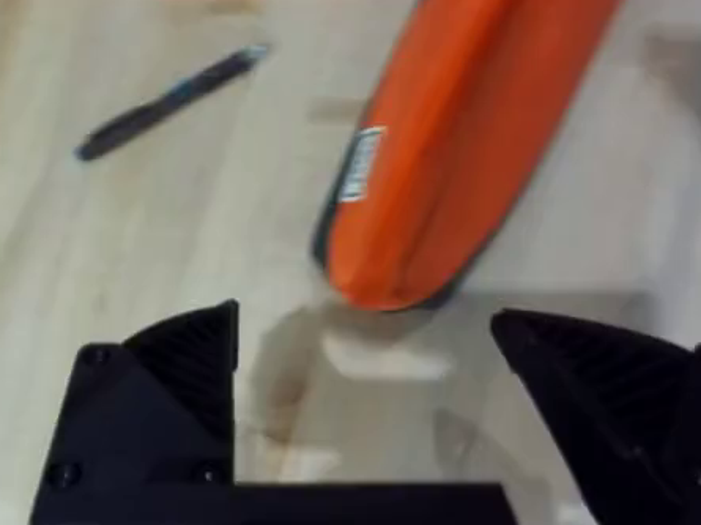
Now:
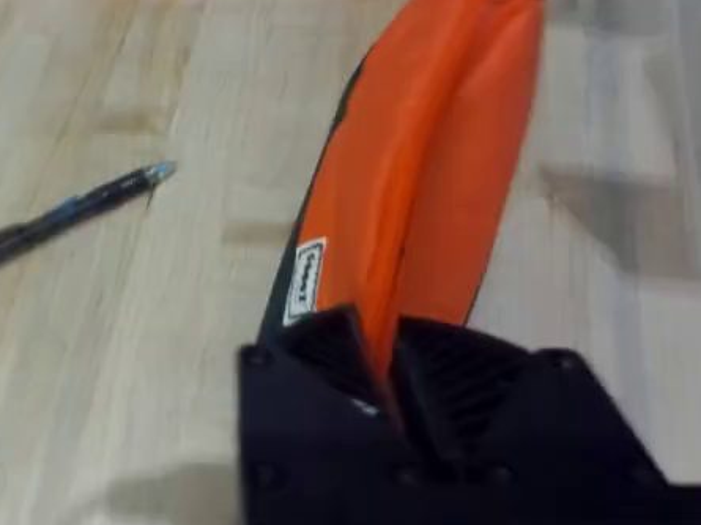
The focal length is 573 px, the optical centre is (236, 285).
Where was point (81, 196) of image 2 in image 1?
[193, 76]
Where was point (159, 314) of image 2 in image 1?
[251, 182]
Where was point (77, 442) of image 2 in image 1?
[186, 281]
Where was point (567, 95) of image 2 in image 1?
out of view
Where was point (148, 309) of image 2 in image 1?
[242, 178]
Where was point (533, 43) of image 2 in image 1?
out of view
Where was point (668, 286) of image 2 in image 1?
out of view
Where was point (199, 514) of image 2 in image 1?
[271, 340]
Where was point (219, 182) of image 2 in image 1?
[310, 59]
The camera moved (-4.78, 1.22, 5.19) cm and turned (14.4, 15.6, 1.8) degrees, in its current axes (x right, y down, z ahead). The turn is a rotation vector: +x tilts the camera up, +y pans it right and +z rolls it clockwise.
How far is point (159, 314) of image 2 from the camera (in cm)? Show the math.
Match in image 1: (251, 182)
Lens distortion: small
Without the rotation = (251, 182) rotated by (-14.4, -15.6, -1.8) degrees = (91, 329)
Parallax in x = 91 - 159 = -68 px
Pixels from centre = 91 - 236 = -145 px
Depth = (focal length × move right - pixels from centre × move ahead) / parallax = (573 × (-4.78) - (-145) × 5.19) / (-68) = (-2738.94 - (-752.55)) / (-68) = -1986.39 / (-68) = 29.2 cm
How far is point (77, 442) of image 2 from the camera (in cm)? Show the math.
Match in image 1: (186, 281)
Lens distortion: small
Without the rotation = (186, 281) rotated by (-14.4, -15.6, -1.8) degrees = (18, 438)
Parallax in x = 18 - 77 = -59 px
Pixels from centre = 18 - 236 = -218 px
Depth = (focal length × move right - pixels from centre × move ahead) / parallax = (573 × (-4.78) - (-218) × 5.19) / (-59) = (-2738.94 - (-1131.42)) / (-59) = -1607.52 / (-59) = 27.2 cm
